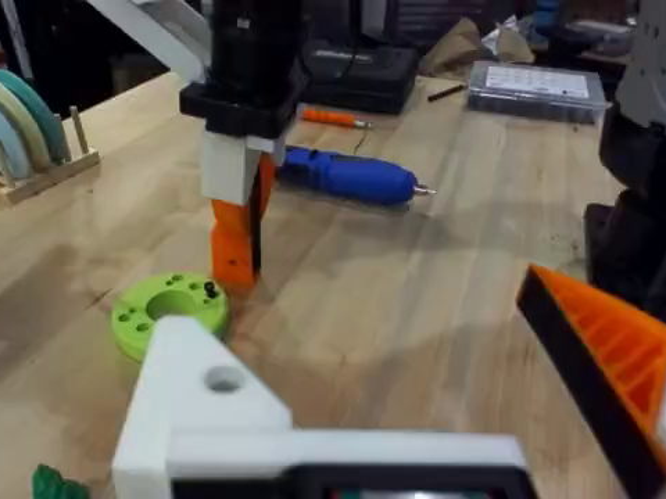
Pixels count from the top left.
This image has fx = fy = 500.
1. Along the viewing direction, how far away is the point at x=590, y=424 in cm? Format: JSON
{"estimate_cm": 18.4}
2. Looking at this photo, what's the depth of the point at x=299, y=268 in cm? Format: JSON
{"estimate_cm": 46.4}
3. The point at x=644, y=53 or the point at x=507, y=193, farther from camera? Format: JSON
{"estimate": "point at x=507, y=193"}
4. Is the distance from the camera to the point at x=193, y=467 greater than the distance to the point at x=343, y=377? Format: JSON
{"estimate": false}
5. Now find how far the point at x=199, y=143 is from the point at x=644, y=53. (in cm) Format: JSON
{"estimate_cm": 50.3}
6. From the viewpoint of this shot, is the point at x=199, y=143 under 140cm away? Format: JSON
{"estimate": true}
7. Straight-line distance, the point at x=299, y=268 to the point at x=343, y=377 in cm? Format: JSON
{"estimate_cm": 13.1}
